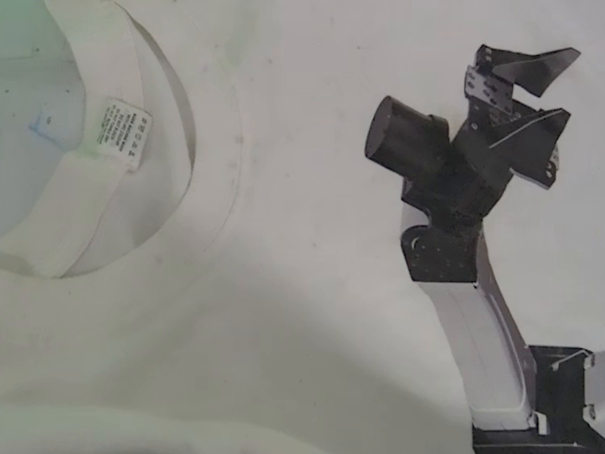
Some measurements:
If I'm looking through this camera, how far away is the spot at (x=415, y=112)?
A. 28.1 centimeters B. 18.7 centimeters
A

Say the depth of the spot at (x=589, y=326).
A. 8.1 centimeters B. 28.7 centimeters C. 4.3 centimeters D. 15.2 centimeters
B

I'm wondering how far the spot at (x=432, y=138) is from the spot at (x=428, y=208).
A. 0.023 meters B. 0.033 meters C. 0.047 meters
B

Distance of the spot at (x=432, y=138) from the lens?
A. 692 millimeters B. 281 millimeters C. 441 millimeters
B

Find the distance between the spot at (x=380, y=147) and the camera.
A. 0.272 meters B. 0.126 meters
A

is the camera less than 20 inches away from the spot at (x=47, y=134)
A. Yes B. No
A

